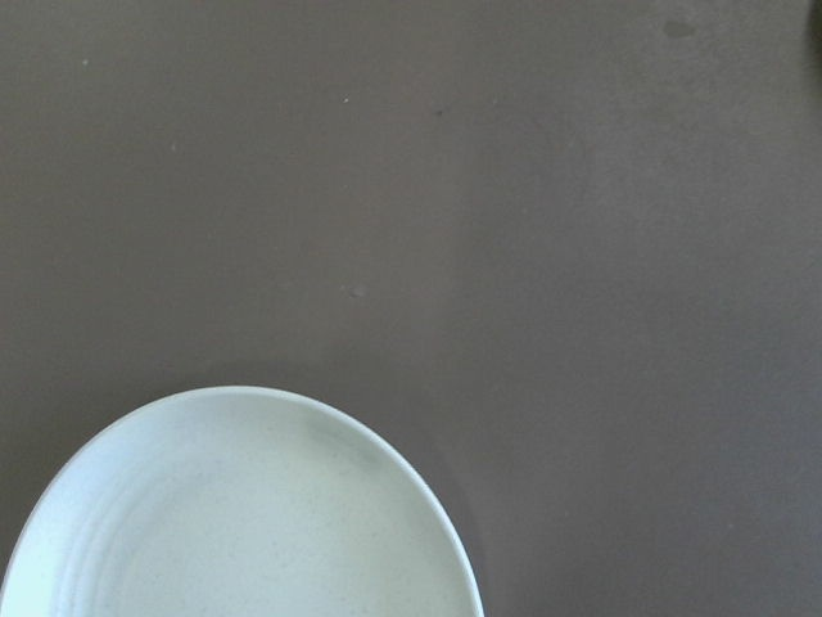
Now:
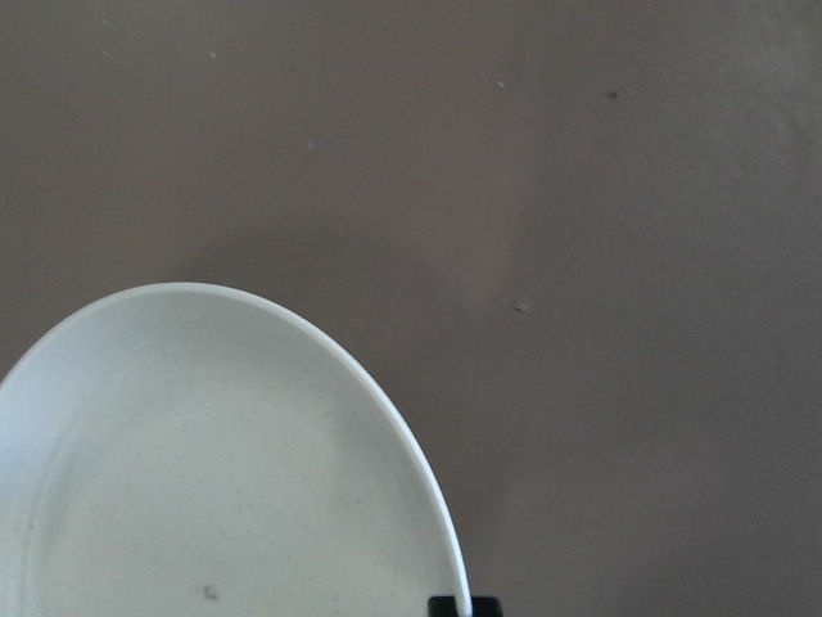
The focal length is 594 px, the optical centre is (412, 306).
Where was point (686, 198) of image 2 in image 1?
[494, 201]
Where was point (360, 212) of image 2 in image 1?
[218, 208]
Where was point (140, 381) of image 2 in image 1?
out of view
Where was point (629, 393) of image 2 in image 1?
[444, 367]
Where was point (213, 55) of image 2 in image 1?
[88, 61]
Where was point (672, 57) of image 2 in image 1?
[487, 83]
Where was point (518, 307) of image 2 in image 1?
[354, 294]
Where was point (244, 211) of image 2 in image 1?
[111, 205]
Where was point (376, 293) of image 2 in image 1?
[230, 281]
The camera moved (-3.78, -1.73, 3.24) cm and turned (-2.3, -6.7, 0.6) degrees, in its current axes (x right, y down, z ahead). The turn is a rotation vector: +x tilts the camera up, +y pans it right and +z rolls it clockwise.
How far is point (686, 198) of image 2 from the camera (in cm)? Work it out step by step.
In image 1: (494, 201)
Lens distortion: small
Corrected for the turn = (494, 201) rotated by (2.3, 6.7, -0.6) degrees = (566, 172)
Parallax in x = 566 - 686 = -120 px
Pixels from centre = 566 - 412 = 154 px
Depth = (focal length * move right - pixels from centre * move ahead) / parallax = (594 * (-3.78) - 154 * 3.24) / (-120) = (-2245.32 - 498.96) / (-120) = -2744.28 / (-120) = 22.9 cm
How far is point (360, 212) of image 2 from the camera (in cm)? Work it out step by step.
In image 1: (218, 208)
Lens distortion: small
Corrected for the turn = (218, 208) rotated by (2.3, 6.7, -0.6) degrees = (290, 188)
Parallax in x = 290 - 360 = -70 px
Pixels from centre = 290 - 412 = -122 px
Depth = (focal length * move right - pixels from centre * move ahead) / parallax = (594 * (-3.78) - (-122) * 3.24) / (-70) = (-2245.32 - (-395.28)) / (-70) = -1850.04 / (-70) = 26.4 cm
